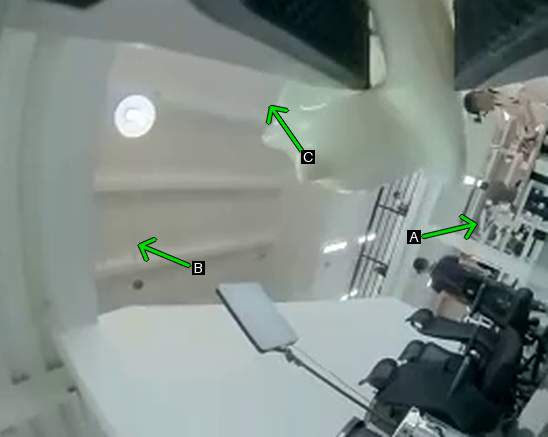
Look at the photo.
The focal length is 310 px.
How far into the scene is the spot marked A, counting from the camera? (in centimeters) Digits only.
549

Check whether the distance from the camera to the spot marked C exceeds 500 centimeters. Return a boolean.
true

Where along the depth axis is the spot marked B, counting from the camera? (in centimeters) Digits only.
616

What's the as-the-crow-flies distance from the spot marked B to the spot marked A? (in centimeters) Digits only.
648

